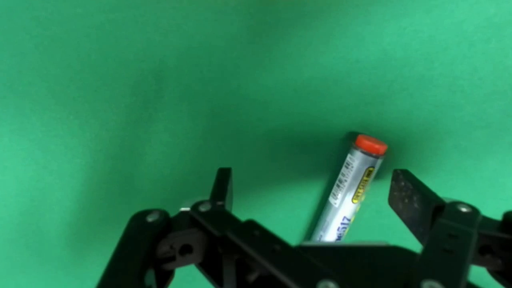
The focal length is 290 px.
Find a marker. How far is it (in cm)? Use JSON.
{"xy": [367, 152], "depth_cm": 16.5}
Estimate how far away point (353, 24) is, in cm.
15.6
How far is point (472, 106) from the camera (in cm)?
16.4
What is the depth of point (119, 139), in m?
0.189
